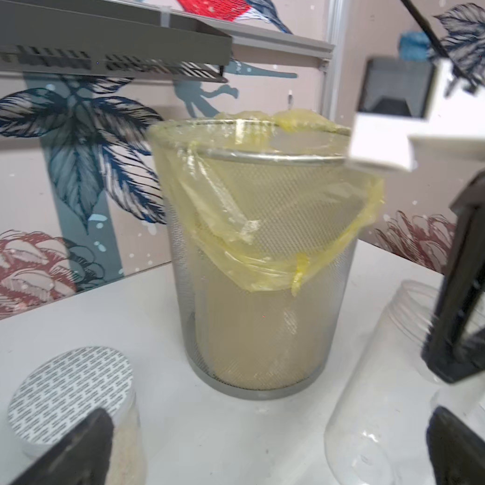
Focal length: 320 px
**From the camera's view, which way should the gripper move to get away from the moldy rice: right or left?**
right

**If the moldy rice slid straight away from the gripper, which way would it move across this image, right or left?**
left

